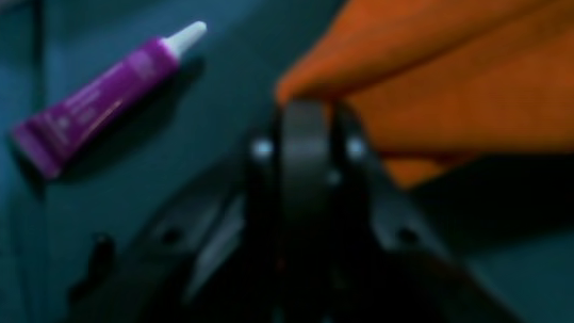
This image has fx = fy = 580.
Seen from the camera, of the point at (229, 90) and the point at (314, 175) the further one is the point at (229, 90).
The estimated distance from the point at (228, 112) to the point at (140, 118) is 3.6 centimeters.
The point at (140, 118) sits 23.5 centimeters from the camera.
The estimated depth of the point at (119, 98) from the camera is 22.7 centimeters.
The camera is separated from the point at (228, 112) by 23.4 centimeters.
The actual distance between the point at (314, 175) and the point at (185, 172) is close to 13.2 centimeters.
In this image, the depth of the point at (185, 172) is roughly 22.8 centimeters.
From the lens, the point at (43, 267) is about 22.0 centimeters away.
